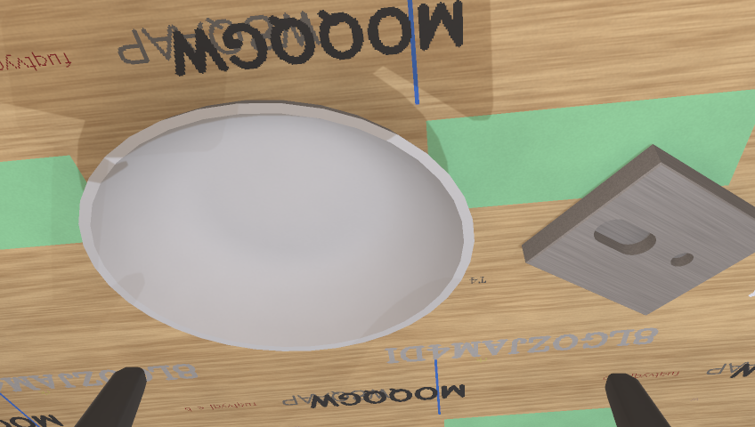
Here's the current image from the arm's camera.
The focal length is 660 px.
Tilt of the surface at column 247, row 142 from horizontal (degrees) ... 0
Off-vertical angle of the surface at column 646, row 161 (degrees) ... 0
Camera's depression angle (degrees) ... 42
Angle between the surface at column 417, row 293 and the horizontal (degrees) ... 56
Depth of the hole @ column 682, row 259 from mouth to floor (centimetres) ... 0.4
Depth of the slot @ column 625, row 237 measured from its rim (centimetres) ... 0.5
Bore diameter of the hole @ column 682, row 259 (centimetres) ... 0.7
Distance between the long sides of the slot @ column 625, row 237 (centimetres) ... 1.2
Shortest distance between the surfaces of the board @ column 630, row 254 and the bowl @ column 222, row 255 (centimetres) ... 3.2
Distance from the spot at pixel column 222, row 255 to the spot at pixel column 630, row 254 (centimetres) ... 13.7
